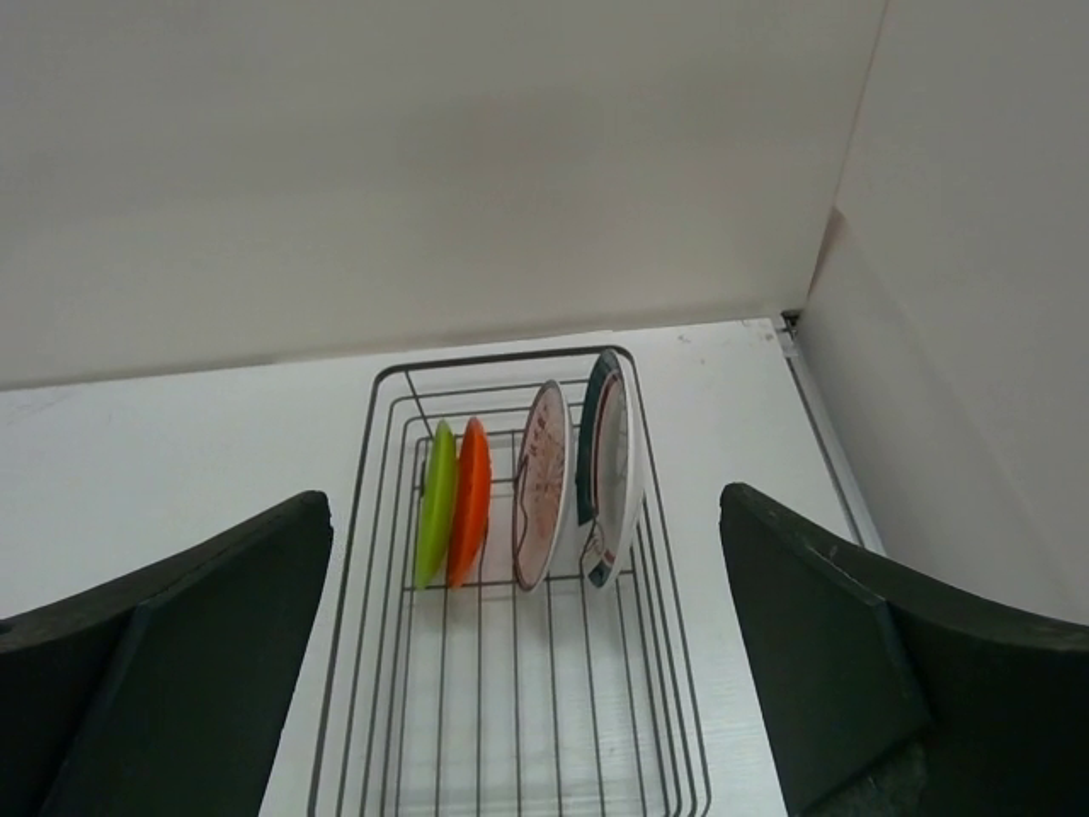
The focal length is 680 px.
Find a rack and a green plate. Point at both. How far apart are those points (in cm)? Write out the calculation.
Rack: pixel (511, 715), depth ≈ 54.3 cm
Green plate: pixel (436, 504), depth ≈ 53.7 cm
Difference across the image ≈ 18.2 cm
Depth difference = 54.3 - 53.7 = 0.6 cm
Straight-line distance = sqrt(difference across the image^2 + depth difference^2) = sqrt(18.2^2 + 0.6^2) = 18.2 cm
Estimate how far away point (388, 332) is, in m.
0.811
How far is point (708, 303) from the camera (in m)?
0.804
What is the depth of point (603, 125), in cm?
62.6
